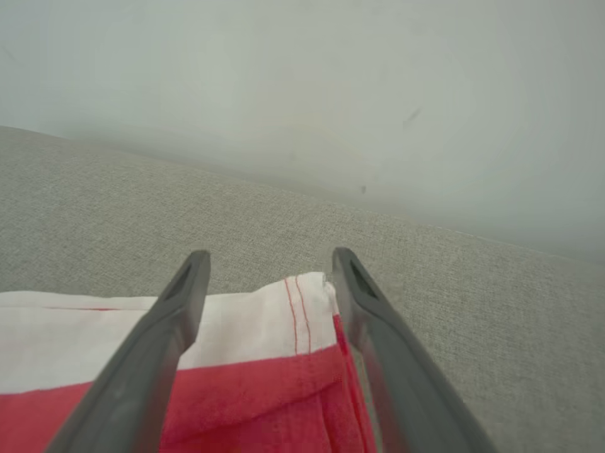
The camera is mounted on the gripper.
Q1. Guess how far pixel 82,41 is from the lens.
A. 174.1 cm
B. 17.6 cm
C. 81.1 cm
D. 37.7 cm
A1. D.

Q2. Pixel 99,190: less than 10 cm from camera?
A. Yes
B. No
A2. B.

Q3. how far away is pixel 104,202 from the camera in this shot
A. 38.2 cm
B. 19.0 cm
A3. B.

Q4. Which is farther away in this picture, pixel 248,67 or pixel 180,94?
A. pixel 248,67
B. pixel 180,94
A4. B.

